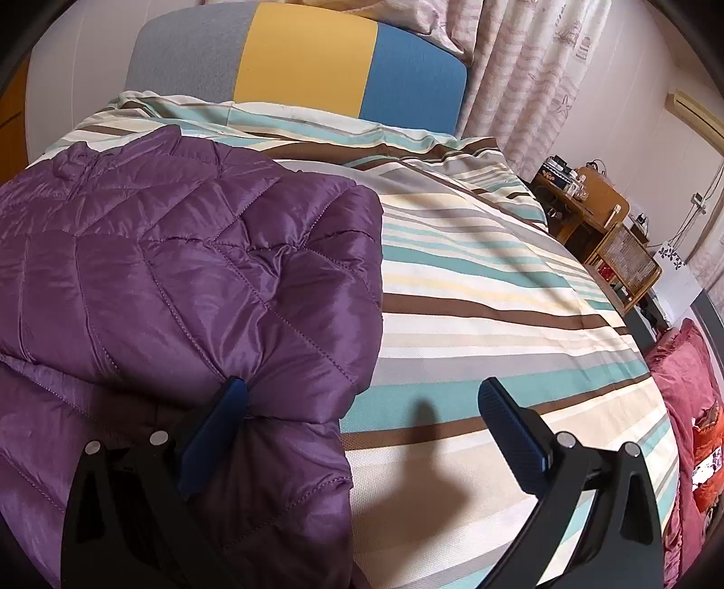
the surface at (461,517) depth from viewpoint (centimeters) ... 9.4
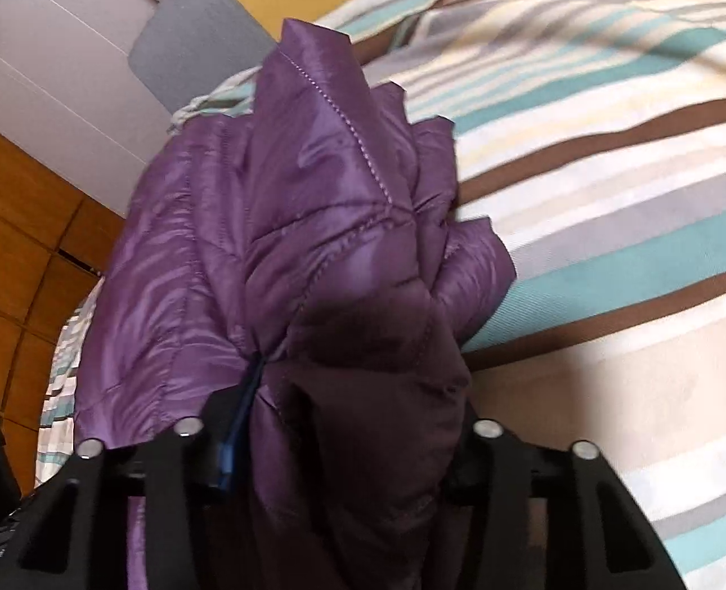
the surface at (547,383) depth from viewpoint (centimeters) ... 10.6
